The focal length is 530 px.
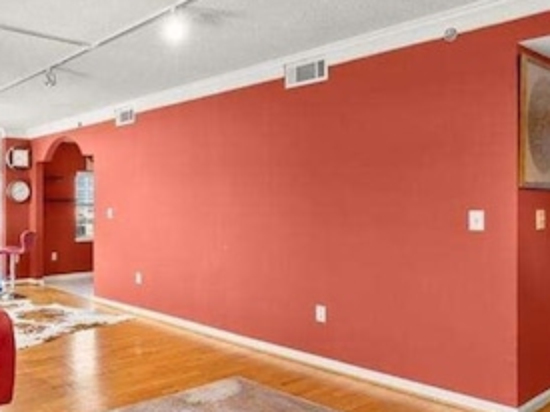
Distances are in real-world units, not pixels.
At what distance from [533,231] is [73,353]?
352 centimetres

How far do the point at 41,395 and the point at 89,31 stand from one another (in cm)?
262

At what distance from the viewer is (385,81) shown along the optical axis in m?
4.21

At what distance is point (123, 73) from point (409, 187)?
269cm

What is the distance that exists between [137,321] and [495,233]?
3611 mm

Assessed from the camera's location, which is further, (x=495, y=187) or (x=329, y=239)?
(x=329, y=239)

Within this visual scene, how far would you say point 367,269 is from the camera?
4.33 m

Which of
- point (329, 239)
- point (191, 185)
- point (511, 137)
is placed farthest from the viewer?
point (191, 185)

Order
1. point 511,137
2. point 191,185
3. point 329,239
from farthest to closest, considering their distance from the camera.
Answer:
point 191,185, point 329,239, point 511,137

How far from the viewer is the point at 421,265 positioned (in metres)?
4.09

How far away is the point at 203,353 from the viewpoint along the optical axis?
4.70m

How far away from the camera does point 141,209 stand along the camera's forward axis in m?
6.08

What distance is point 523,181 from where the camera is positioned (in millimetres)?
3734

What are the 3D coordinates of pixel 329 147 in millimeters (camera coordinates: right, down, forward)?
(368, -470, 4495)

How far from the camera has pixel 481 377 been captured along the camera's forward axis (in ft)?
12.6

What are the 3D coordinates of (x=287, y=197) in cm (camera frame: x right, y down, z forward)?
(5, -8, 476)

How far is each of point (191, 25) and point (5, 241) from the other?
5.81 metres

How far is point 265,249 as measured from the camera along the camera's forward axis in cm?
491

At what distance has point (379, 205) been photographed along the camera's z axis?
4263mm

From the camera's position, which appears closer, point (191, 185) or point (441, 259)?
point (441, 259)

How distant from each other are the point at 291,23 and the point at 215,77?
155 centimetres

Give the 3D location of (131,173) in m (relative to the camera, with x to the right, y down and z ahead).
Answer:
(-1.76, -0.40, 6.20)

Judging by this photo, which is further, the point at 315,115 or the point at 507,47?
the point at 315,115
